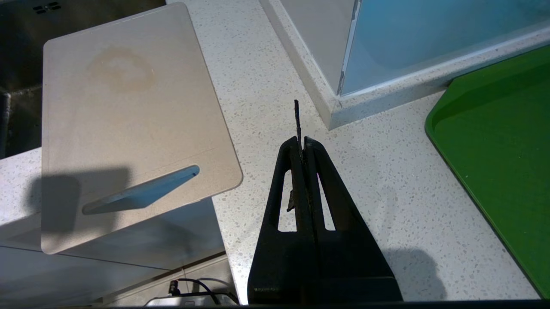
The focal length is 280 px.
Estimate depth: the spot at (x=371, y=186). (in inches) 13.4 inches
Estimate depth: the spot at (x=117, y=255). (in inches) 24.8 inches
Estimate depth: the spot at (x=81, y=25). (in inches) 26.2 inches
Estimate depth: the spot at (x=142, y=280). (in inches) 39.1 inches
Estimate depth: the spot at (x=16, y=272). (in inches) 20.3 inches
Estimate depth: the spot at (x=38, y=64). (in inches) 28.1 inches
